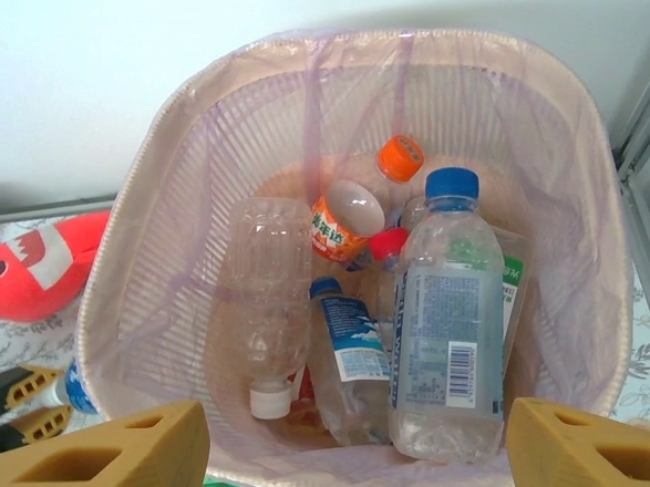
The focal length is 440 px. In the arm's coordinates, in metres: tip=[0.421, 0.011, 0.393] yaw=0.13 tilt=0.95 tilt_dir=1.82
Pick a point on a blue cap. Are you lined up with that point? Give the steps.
Blue cap: pixel (452, 184)
Going straight down, the gripper lands at: (407, 460)
Error right in the image ≈ 0.038 m
Error up in the image ≈ 0.145 m
Image right, in the arm's axes = (cos(yaw), sin(yaw)) = (cos(0.13), sin(0.13)) = (0.992, 0.130)
Image up, in the arm's axes = (-sin(yaw), cos(yaw)) = (-0.130, 0.992)
Move = error right · image right + error up · image up = 0.038 · (0.992, 0.130) + 0.145 · (-0.130, 0.992) = (0.019, 0.149) m
Goal = tip + move = (0.421, 0.011) + (0.019, 0.149) = (0.440, 0.160) m
Length of the move = √(0.019² + 0.149²) = 0.150 m
Lined up (within 0.02 m)? 0.150 ≥ 0.02, so no
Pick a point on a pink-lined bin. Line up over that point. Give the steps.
Pink-lined bin: pixel (93, 298)
Going straight down, the gripper lands at: (407, 460)
Error right in the image ≈ -0.143 m
Error up in the image ≈ 0.070 m
Image right, in the arm's axes = (cos(yaw), sin(yaw)) = (cos(0.13), sin(0.13)) = (0.992, 0.130)
Image up, in the arm's axes = (-sin(yaw), cos(yaw)) = (-0.130, 0.992)
Move = error right · image right + error up · image up = -0.143 · (0.992, 0.130) + 0.070 · (-0.130, 0.992) = (-0.151, 0.051) m
Goal = tip + move = (0.421, 0.011) + (-0.151, 0.051) = (0.270, 0.062) m
Length of the move = √((-0.151)² + 0.051²) = 0.159 m
Lined up to begin with (within 0.02 m)? 0.159 ≥ 0.02, so no
